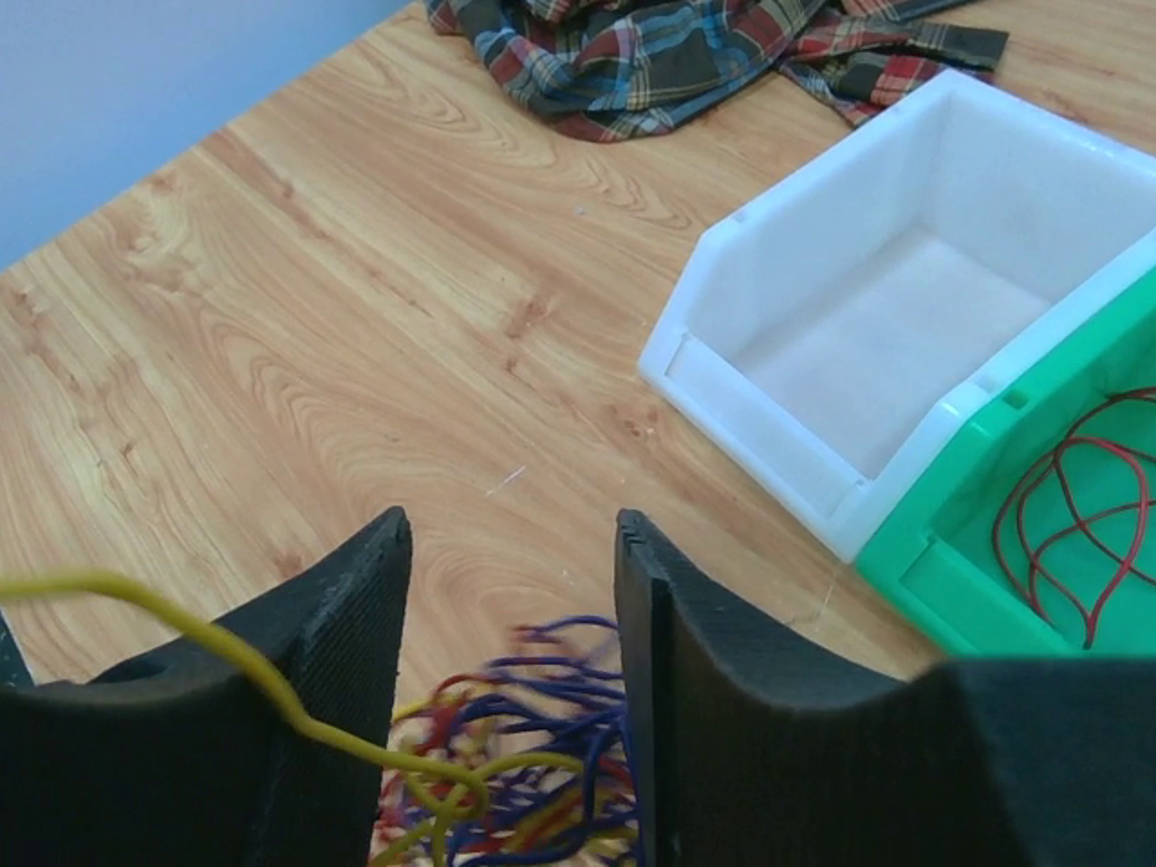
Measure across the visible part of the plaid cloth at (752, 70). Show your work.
Actual size: about 29.7 cm
Edge pixels: (488, 70), (992, 70)
Apparent size = 992 - 488 = 504 px
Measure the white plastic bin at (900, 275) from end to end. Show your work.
Actual size: about 18.7 cm
Edge pixels: (723, 448), (1070, 121)
Apparent size = sqrt((1070 - 723)^2 + (448 - 121)^2) = 477 px
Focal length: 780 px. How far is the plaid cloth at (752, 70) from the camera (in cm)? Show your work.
Depth = focal length * actual size / apparent size = 780 * 29.7 / 504 = 46.0 cm
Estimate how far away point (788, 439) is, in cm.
29.0
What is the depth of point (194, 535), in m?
0.369
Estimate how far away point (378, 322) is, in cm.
42.4
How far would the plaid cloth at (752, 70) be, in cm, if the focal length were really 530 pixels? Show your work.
Depth = focal length * actual size / apparent size = 530 * 29.7 / 504 = 31.2 cm
